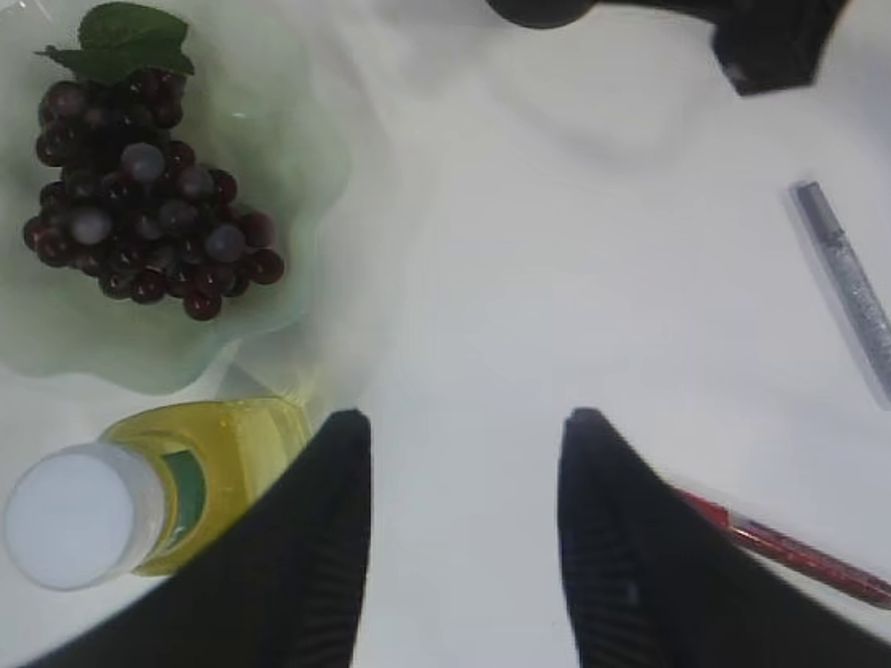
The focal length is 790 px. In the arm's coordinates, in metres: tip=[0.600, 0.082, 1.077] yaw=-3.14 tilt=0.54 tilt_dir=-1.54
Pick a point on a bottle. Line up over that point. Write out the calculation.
Bottle: pixel (137, 500)
Spot straight below the gripper: (465, 415)
Error right in the image ≈ -0.094 m
Error up in the image ≈ -0.021 m
Image right, in the arm's axes = (cos(yaw), sin(yaw)) = (cos(-3.14), sin(-3.14)) = (-1.000, -0.002)
Image up, in the arm's axes = (-sin(yaw), cos(yaw)) = (0.002, -1.000)
Move = error right × image right + error up × image up = -0.094 × (-1.000, -0.002) + (-0.021) × (0.002, -1.000) = (0.094, 0.021) m
New position = tip + move = (0.600, 0.082) + (0.094, 0.021) = (0.694, 0.103) m
Length of the move = √(0.094² + 0.021²) = 0.096 m
Lined up before moving (within 0.02 m)? 0.096 ≥ 0.02, so no
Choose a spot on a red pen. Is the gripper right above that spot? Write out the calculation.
Red pen: pixel (750, 535)
Spot straight below the gripper: (465, 415)
Error right in the image ≈ 0.147 m
Error up in the image ≈ -0.057 m
Image right, in the arm's axes = (cos(yaw), sin(yaw)) = (cos(-3.14), sin(-3.14)) = (-1.000, -0.002)
Image up, in the arm's axes = (-sin(yaw), cos(yaw)) = (0.002, -1.000)
Move = error right × image right + error up × image up = 0.147 × (-1.000, -0.002) + (-0.057) × (0.002, -1.000) = (-0.147, 0.057) m
New position = tip + move = (0.600, 0.082) + (-0.147, 0.057) = (0.453, 0.139) m
Length of the move = √((-0.147)² + 0.057²) = 0.158 m
Lined up (within 0.02 m)? 0.158 ≥ 0.02, so no
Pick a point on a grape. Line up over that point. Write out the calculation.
Grape: pixel (90, 222)
Spot straight below the gripper: (465, 415)
Error right in the image ≈ -0.175 m
Error up in the image ≈ 0.087 m
Image right, in the arm's axes = (cos(yaw), sin(yaw)) = (cos(-3.14), sin(-3.14)) = (-1.000, -0.002)
Image up, in the arm's axes = (-sin(yaw), cos(yaw)) = (0.002, -1.000)
Move = error right × image right + error up × image up = -0.175 × (-1.000, -0.002) + 0.087 × (0.002, -1.000) = (0.175, -0.087) m
New position = tip + move = (0.600, 0.082) + (0.175, -0.087) = (0.775, -0.005) m
Length of the move = √(0.175² + (-0.087)²) = 0.195 m
Lined up before moving (within 0.02 m)? 0.195 ≥ 0.02, so no
